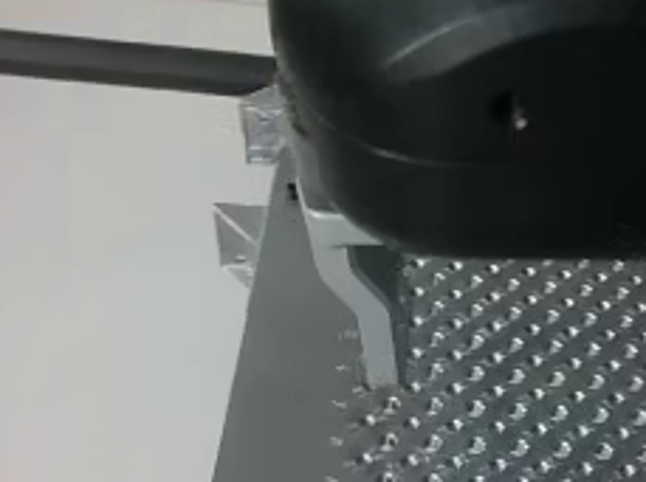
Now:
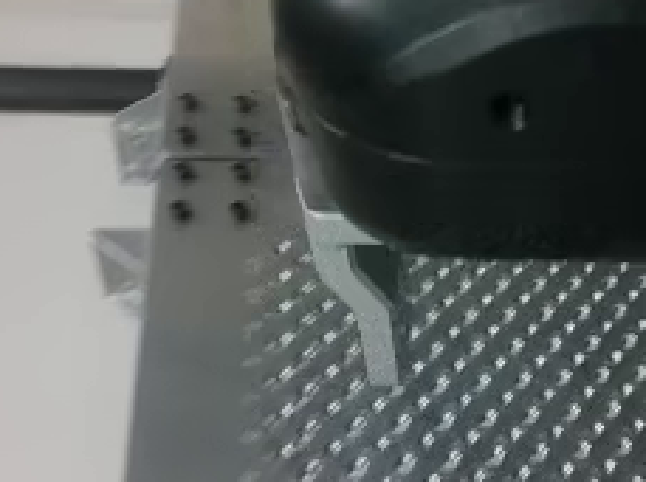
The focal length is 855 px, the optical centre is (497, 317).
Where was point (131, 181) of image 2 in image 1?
[255, 160]
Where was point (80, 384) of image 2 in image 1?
[192, 341]
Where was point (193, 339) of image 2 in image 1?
[295, 310]
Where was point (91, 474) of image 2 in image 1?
[194, 422]
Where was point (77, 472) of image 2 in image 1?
[182, 418]
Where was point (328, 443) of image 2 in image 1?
[407, 418]
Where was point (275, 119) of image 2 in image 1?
hidden
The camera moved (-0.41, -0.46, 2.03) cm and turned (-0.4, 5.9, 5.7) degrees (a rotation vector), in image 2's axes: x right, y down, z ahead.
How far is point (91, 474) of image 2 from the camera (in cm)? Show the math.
Match in image 1: (194, 422)
Lens distortion: small
With the camera's turn undone = (194, 422) rotated by (0.4, -5.9, -5.7) degrees = (104, 456)
Parallax in y = 456 − 474 = -18 px
Pixels from centre = 456 − 317 = 139 px
Depth = (focal length × move down − pixels from centre × move ahead) ÷ parallax = (855 × (-0.46) − 139 × 2.03) ÷ (-18) = (-393.3 − 282.17) ÷ (-18) = -675.47 ÷ (-18) = 37.5 cm
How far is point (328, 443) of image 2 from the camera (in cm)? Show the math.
Match in image 1: (407, 418)
Lens distortion: small
With the camera's turn undone = (407, 418) rotated by (0.4, -5.9, -5.7) degrees = (327, 426)
Parallax in y = 426 − 443 = -17 px
Pixels from centre = 426 − 317 = 109 px
Depth = (focal length × move down − pixels from centre × move ahead) ÷ parallax = (855 × (-0.46) − 109 × 2.03) ÷ (-17) = (-393.3 − 221.27) ÷ (-17) = -614.57 ÷ (-17) = 36.2 cm
